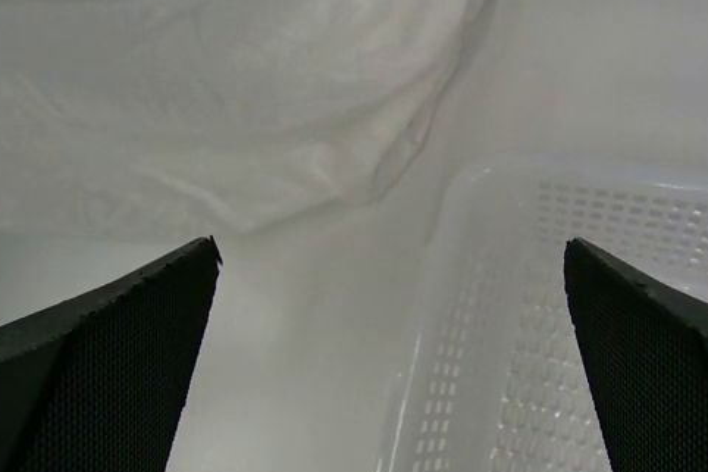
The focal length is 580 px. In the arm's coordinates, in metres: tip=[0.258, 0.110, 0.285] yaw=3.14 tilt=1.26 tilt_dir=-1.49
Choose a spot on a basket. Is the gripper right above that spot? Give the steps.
Basket: at (491, 428)
Where the gripper would land: (477, 333)
Error right in the image ≈ 0.001 m
Error up in the image ≈ -0.055 m
Image right, in the arm's axes = (cos(yaw), sin(yaw)) = (cos(3.14), sin(3.14)) = (-1.000, 0.002)
Image up, in the arm's axes = (-sin(yaw), cos(yaw)) = (-0.002, -1.000)
Move = error right * image right + error up * image up = 0.001 * (-1.000, 0.002) + (-0.055) * (-0.002, -1.000) = (-0.001, 0.055) m
Target = tip + move = (0.258, 0.110) + (-0.001, 0.055) = (0.257, 0.165) m
Length of the move = sqrt((-0.001)^2 + 0.055^2) = 0.055 m
Lined up (within 0.02 m)? 0.055 >= 0.02, so no
